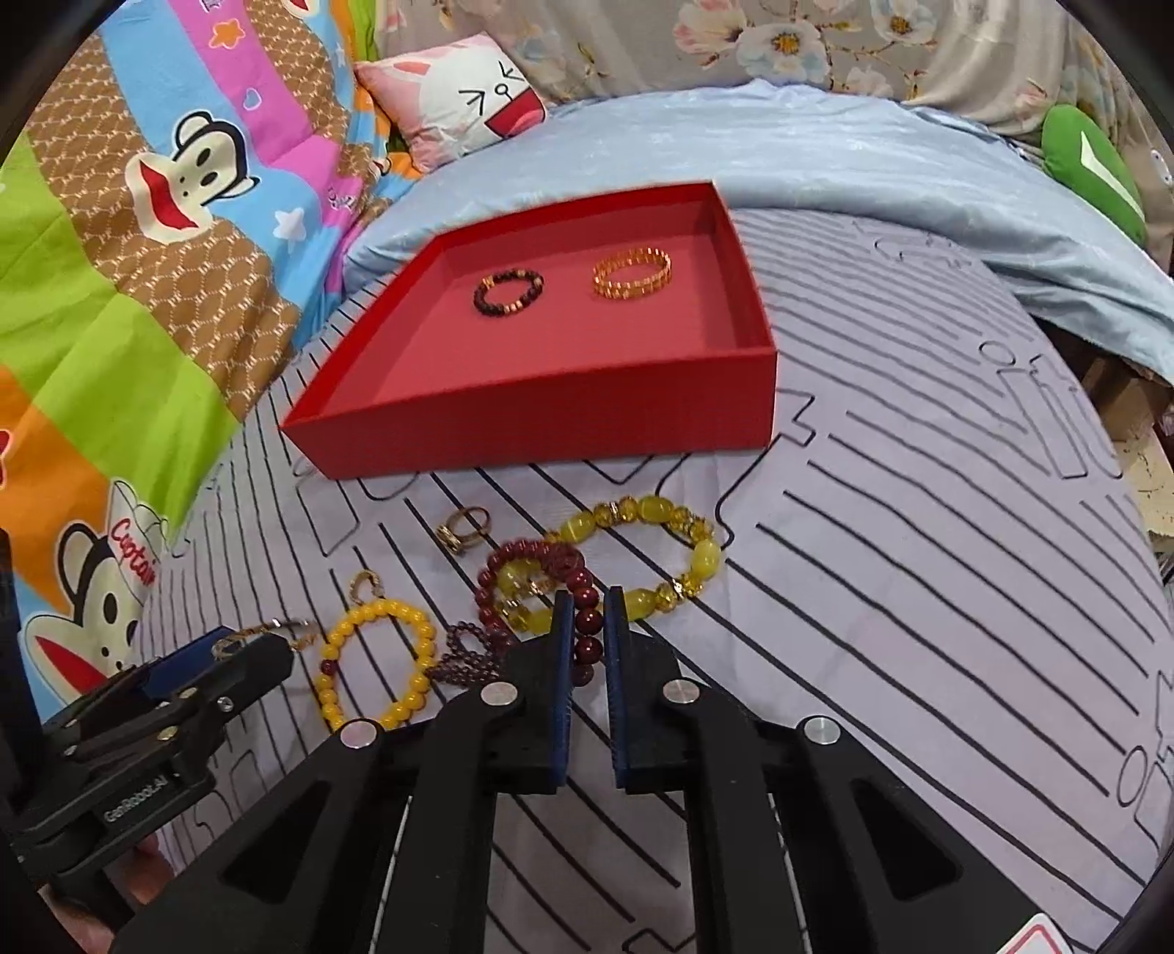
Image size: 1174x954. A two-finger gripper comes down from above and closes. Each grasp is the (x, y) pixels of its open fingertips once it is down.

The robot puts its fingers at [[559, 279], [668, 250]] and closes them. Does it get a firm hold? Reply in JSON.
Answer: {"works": false, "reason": "slips"}

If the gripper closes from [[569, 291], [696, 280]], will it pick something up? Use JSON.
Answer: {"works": true}

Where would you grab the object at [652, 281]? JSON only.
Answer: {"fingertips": [[580, 284], [685, 265]]}

